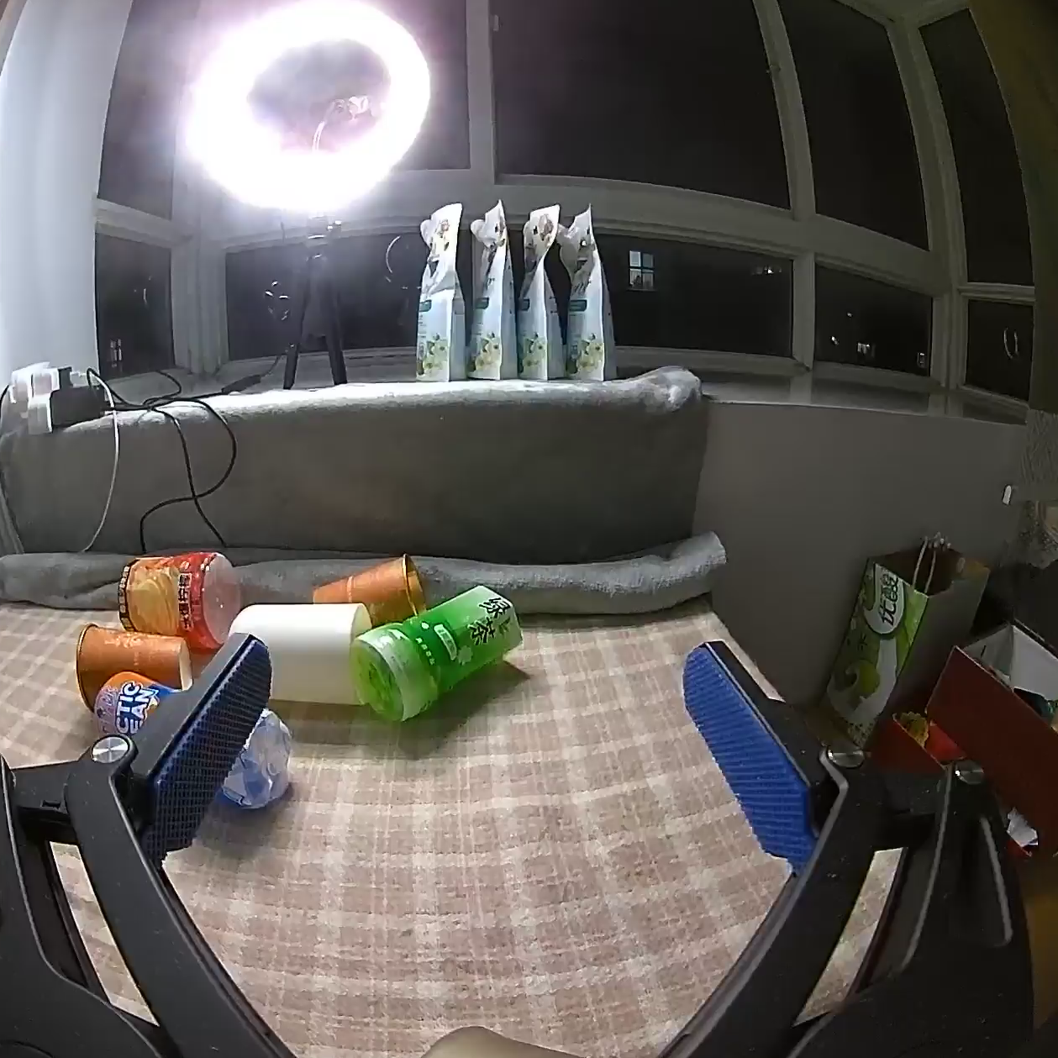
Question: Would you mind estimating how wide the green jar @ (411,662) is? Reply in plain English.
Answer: The green jar @ (411,662) has a width of 2.2 in.

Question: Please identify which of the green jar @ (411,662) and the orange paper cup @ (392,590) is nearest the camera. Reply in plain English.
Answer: Between the orange paper cup @ (392,590) and the green jar @ (411,662), the nearer to the camera turns out to be the green jar.

